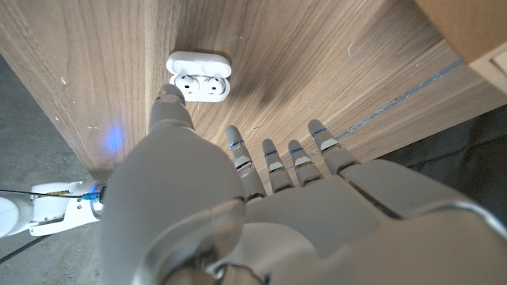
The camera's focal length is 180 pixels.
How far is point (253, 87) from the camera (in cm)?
22.2
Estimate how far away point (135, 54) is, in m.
0.165
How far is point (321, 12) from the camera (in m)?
0.155
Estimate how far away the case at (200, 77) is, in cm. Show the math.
Real span ≈ 5.4 cm
Edge pixels: (172, 76), (227, 78)
Span in pixels = sqrt((227 - 172)^2 + (78 - 76)^2) = 55 px
Depth = focal length * real span / span in pixels = 180 * 5.4 / 55 = 17.7 cm
